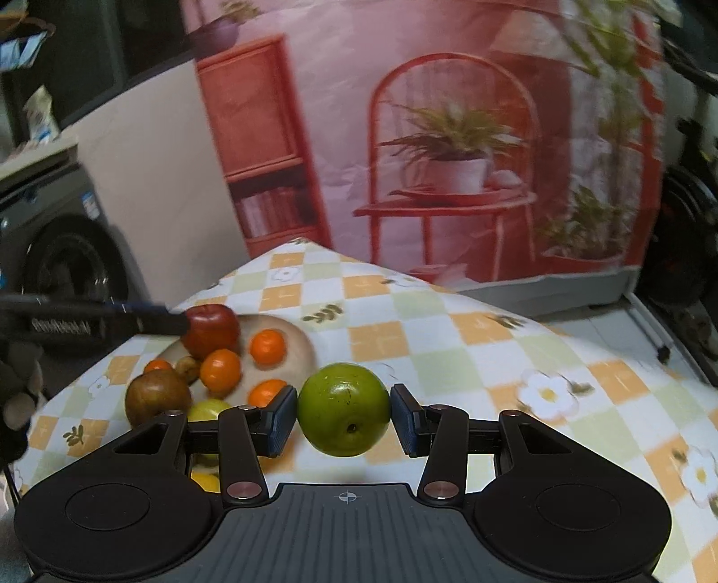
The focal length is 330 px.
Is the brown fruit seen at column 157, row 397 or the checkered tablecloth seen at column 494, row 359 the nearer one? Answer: The brown fruit
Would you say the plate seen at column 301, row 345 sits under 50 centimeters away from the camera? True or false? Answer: True
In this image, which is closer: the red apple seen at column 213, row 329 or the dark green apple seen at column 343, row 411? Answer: The dark green apple
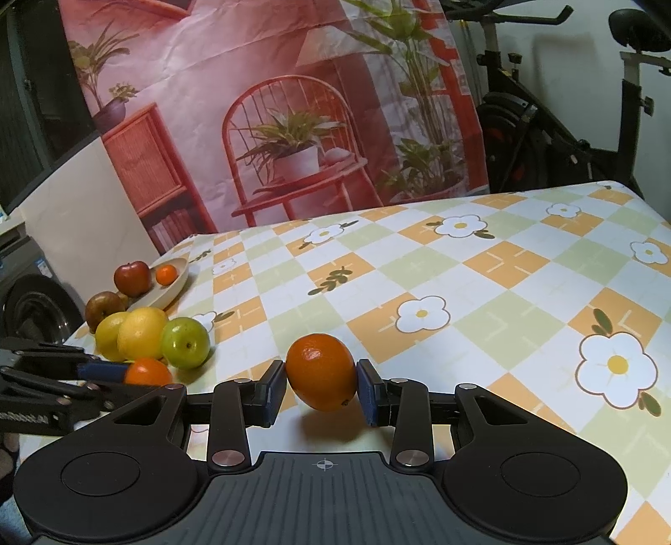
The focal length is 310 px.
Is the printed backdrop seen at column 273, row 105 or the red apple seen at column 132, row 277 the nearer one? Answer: The red apple
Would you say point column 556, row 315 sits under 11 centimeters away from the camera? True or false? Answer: False
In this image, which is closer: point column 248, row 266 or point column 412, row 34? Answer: Point column 248, row 266
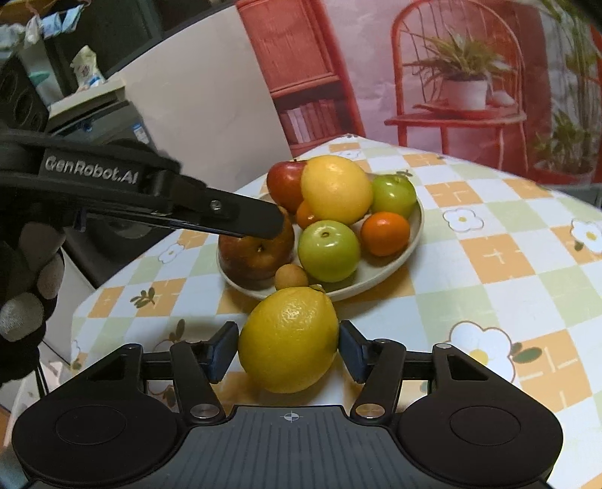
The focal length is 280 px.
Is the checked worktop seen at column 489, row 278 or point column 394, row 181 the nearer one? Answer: The checked worktop seen at column 489, row 278
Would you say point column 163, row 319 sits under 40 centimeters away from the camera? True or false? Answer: True
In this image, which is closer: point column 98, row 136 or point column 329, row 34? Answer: Point column 329, row 34
